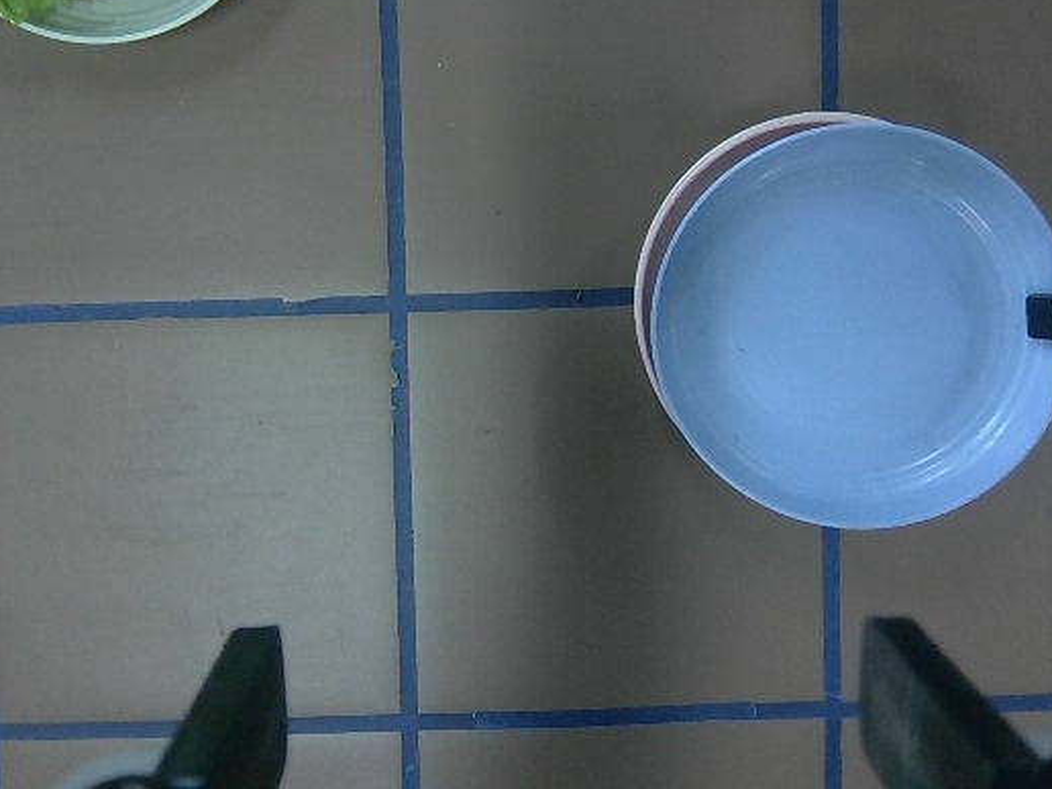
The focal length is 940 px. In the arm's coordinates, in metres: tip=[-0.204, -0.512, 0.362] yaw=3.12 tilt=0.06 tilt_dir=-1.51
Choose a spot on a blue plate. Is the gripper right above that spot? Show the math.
Blue plate: at (851, 370)
Going straight down, the gripper lands at: (519, 375)
Offset right in the picture: about 0.170 m
Offset up in the picture: about 0.007 m
Picture right, in the arm's axes = (cos(yaw), sin(yaw)) = (cos(3.12), sin(3.12)) = (-1.000, 0.022)
Picture up, in the arm's axes = (-sin(yaw), cos(yaw)) = (-0.022, -1.000)
Move = offset right * picture right + offset up * picture up = 0.170 * (-1.000, 0.022) + 0.007 * (-0.022, -1.000) = (-0.170, -0.003) m
Target = tip + move = (-0.204, -0.512) + (-0.170, -0.003) = (-0.374, -0.515) m
Distance to move = sqrt((-0.170)^2 + (-0.003)^2) = 0.170 m
Lined up (within 0.02 m)? 0.170 >= 0.02, so no
